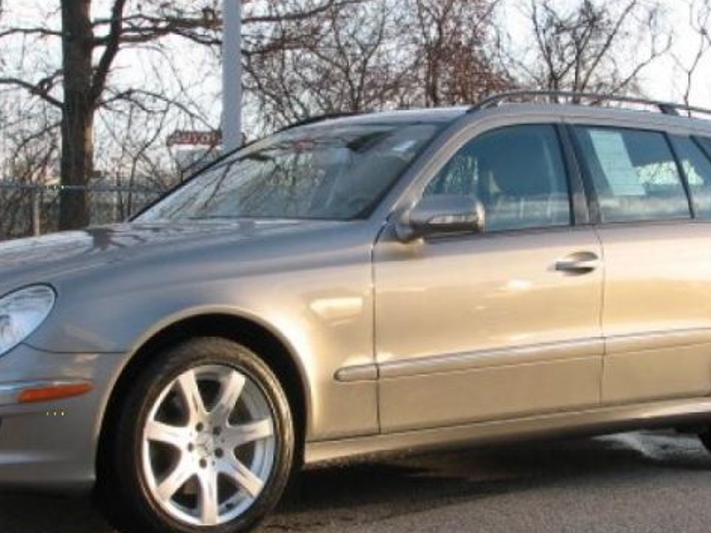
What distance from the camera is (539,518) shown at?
5.11 meters

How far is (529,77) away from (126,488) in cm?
1467

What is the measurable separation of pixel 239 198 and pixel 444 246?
3.34ft

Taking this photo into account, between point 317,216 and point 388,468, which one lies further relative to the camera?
point 388,468

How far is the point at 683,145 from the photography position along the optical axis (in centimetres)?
634

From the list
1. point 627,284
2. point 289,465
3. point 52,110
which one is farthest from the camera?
point 52,110

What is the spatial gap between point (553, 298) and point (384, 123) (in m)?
1.12

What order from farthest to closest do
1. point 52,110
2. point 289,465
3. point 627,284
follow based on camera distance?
1. point 52,110
2. point 627,284
3. point 289,465

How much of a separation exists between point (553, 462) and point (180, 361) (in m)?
2.71

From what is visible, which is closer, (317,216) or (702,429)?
(317,216)

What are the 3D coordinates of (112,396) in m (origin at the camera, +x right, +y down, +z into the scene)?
(-0.83, 0.44, 4.35)

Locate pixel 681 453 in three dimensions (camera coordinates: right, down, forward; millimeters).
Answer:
(1750, 1004, 6820)

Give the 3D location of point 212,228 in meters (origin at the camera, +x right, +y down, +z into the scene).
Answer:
(-0.56, -0.15, 5.03)

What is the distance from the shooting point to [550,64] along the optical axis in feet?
61.5

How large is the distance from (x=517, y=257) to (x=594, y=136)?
3.05ft

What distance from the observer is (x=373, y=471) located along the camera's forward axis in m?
6.19

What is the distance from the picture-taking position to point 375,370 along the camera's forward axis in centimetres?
488

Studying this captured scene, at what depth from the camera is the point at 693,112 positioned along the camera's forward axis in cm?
672

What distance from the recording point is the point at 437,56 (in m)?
16.8

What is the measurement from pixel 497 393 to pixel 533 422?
0.28 meters

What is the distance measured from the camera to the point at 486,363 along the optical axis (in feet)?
16.9

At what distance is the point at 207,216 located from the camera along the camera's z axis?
18.2 ft

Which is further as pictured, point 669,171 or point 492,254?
point 669,171
